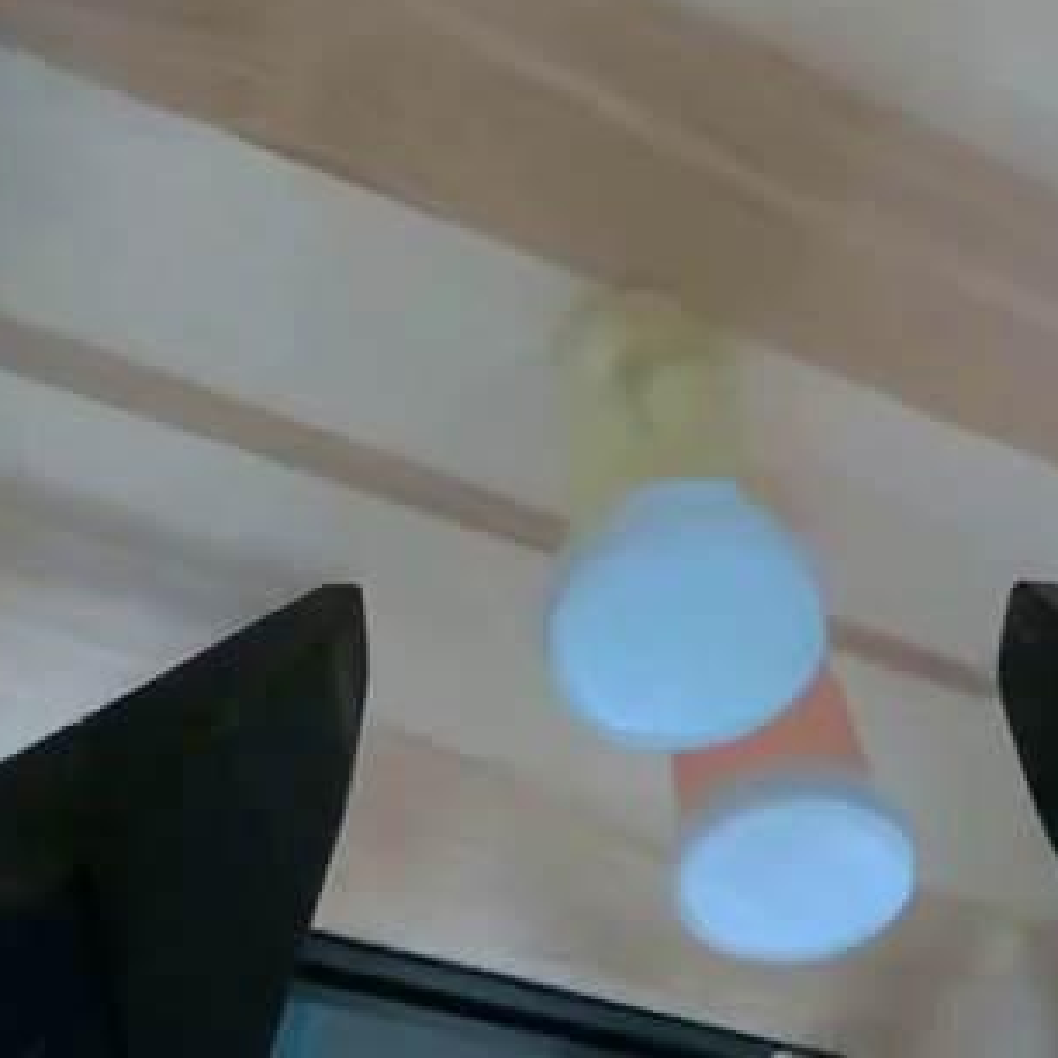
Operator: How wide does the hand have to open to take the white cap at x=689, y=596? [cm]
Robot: 2.7
